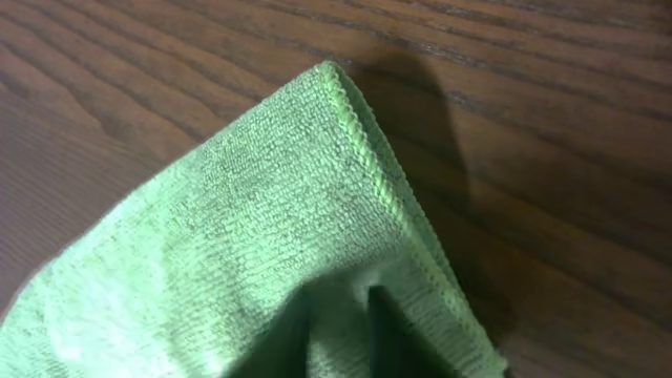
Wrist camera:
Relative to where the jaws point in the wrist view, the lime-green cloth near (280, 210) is 21mm up.
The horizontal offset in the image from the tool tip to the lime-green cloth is 16mm to the left.
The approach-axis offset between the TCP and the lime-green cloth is 21mm.
